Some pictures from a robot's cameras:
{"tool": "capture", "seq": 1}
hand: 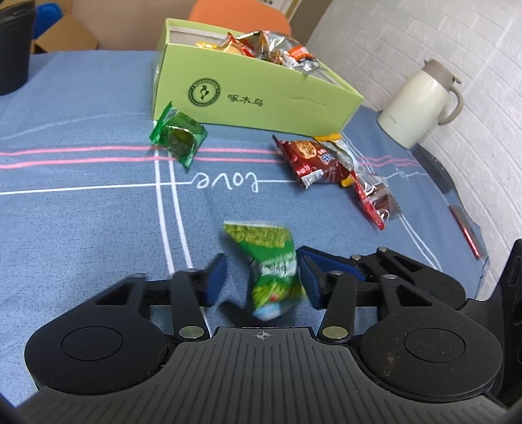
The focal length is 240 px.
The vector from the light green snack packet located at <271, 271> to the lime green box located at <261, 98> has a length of 20.7 centimeters.
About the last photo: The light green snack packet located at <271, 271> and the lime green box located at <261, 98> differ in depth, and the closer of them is the light green snack packet.
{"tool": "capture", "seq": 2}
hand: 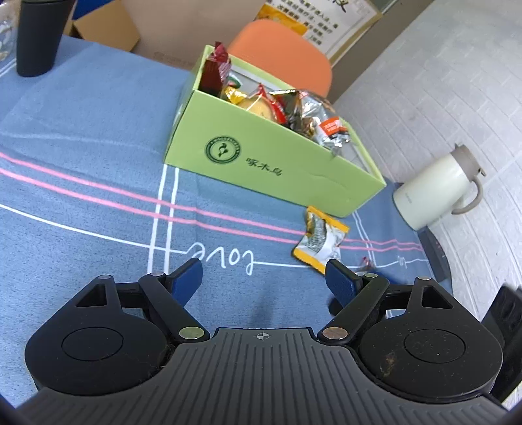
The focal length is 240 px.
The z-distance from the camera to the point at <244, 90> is 33.5 centimeters.
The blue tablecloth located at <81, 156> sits 17.5 centimeters from the camera.
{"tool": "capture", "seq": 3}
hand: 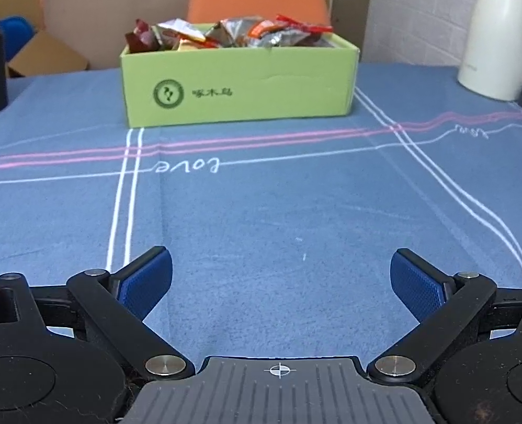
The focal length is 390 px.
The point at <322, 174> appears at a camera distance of 37.5 centimeters.
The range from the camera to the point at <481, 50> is 56.0 centimeters.
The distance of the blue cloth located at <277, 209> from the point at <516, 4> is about 55.0 centimeters.
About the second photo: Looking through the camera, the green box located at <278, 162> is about 25.8 centimeters away.
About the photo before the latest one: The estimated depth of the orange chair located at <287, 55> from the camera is 61.4 centimeters.
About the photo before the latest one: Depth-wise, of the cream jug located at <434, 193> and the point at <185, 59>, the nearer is the cream jug located at <434, 193>.
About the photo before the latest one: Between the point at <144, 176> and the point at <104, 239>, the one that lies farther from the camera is the point at <144, 176>.
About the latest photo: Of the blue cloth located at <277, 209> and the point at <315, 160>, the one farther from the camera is the point at <315, 160>.
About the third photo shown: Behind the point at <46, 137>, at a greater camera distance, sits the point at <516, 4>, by 6.3 centimeters.
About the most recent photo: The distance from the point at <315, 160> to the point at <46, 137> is 31.7 centimeters.
